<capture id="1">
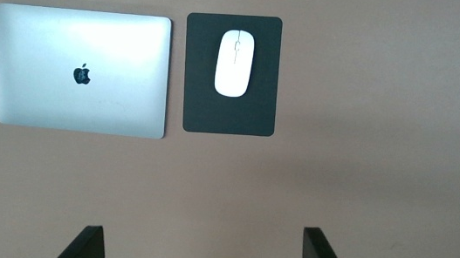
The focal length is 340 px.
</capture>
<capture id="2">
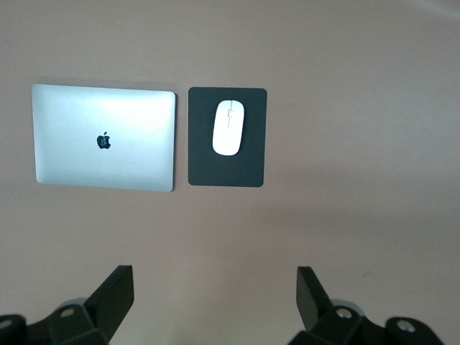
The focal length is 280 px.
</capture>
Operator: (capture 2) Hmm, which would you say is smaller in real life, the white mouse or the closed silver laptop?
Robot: The white mouse
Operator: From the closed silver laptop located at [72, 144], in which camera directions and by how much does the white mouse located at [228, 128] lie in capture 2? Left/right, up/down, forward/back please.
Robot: 33.7 cm right, 2.7 cm up, 2.7 cm back
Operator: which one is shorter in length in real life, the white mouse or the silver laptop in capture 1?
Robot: The white mouse
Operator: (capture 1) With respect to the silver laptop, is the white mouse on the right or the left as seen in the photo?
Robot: Right
